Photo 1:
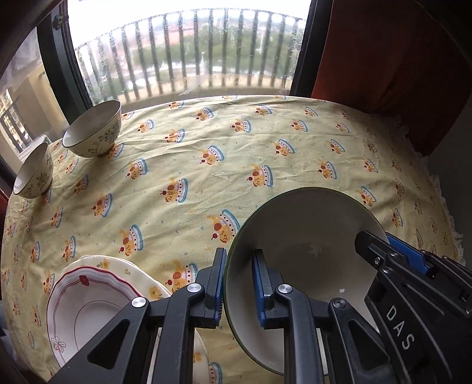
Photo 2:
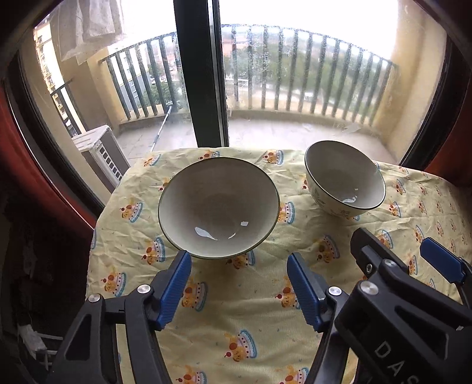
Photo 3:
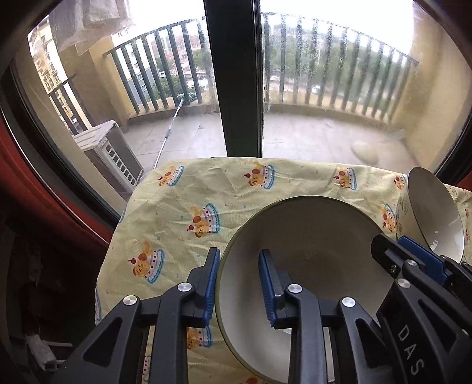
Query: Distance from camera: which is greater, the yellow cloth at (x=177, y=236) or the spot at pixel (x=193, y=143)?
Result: The spot at pixel (x=193, y=143) is further away.
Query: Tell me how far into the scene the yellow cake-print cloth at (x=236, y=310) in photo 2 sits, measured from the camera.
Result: It's roughly 7.2 in from the lens.
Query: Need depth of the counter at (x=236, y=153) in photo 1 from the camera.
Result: Roughly 10.5 in.
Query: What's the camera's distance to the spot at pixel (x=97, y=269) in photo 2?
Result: 7.4 in or so.
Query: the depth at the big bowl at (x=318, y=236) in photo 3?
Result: Estimated at 5.1 in.
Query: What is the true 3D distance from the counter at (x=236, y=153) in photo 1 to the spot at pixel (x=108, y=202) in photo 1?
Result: Straight line: 8.1 in.
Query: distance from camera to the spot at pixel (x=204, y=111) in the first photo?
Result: 12.4 in from the camera.
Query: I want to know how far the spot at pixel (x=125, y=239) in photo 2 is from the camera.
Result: Estimated at 8.9 in.
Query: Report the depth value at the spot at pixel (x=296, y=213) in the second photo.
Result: Somewhere near 9.9 in.
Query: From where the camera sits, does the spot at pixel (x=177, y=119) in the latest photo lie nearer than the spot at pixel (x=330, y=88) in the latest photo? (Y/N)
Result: N
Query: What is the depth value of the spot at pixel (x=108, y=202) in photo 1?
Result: Roughly 8.4 in from the viewpoint.
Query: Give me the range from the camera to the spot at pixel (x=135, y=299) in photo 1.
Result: Roughly 2.5 in from the viewpoint.
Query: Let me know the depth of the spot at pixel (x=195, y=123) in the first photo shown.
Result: I'd estimate 11.8 in.
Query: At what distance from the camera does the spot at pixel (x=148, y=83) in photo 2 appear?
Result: Estimated at 57.1 in.
